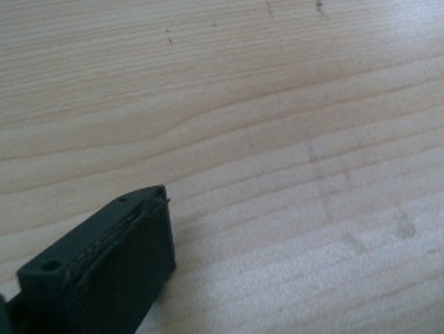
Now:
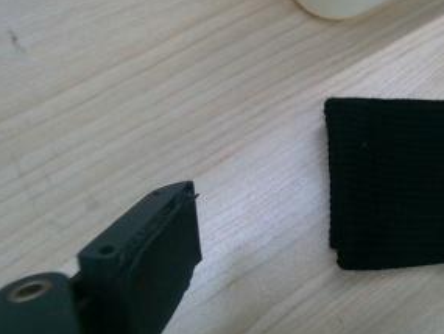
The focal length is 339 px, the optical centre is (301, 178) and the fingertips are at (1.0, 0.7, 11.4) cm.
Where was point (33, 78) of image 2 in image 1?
[336, 49]
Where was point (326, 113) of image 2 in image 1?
out of view
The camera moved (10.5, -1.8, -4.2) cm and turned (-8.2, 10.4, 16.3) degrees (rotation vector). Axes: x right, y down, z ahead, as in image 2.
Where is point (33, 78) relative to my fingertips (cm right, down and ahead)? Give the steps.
Same point in image 1: (336, 49)
Lens distortion: small
Without the rotation = (336, 49) rotated by (8.2, -10.4, -16.3) degrees = (227, -7)
Parallax in x = 227 - 33 = 194 px
Pixels from centre = 227 - 301 = -74 px
Depth = (focal length * move right - pixels from centre * move ahead) / parallax = (339 * 10.5 - (-74) * (-4.2)) / 194 = (3559.5 - 310.8) / 194 = 3248.7 / 194 = 16.7 cm
Right of the camera = (x - centre x) * depth / focal length = (33 - 301) * 16.7 / 339 = -13.2 cm
Down from the camera = (y - centre y) * depth / focal length = (78 - 178) * 16.7 / 339 = -4.9 cm
Offset = (right, down, depth) - fingertips = (-13.2, -4.9, 16.7) - (1.0, 0.7, 11.4) = (-14.2, -5.6, 5.3) cm
Between the fingers? no
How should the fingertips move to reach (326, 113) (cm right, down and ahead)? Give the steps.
Same point in image 1: out of view, so can't triangulate
Depth by eye ≈ 16.3 cm
Right of the camera = (x - centre x) * depth / focal length = (326 - 301) * 16.3 / 339 = 1.2 cm
Down from the camera = (y - centre y) * depth / focal length = (113 - 178) * 16.3 / 339 = -3.1 cm
Offset = (right, down, depth) - fingertips = (1.2, -3.1, 16.3) - (1.0, 0.7, 11.4) = (0.2, -3.8, 4.9) cm
Between the fingers? no
